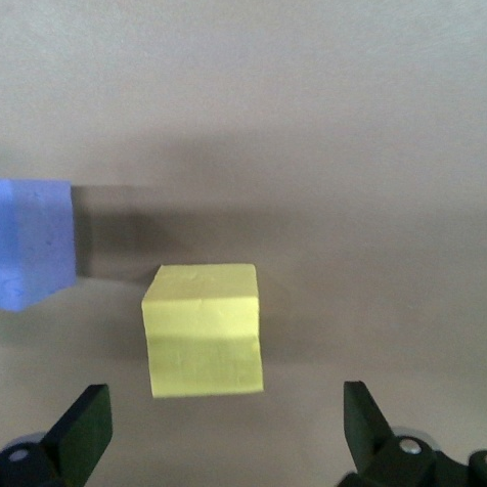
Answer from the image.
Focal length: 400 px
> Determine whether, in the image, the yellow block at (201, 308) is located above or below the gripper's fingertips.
above
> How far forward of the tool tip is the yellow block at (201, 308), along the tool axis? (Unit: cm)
2.9 cm
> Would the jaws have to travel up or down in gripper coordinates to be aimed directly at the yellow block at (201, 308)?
up
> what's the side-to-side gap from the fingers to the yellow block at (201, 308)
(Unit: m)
left 0.014 m
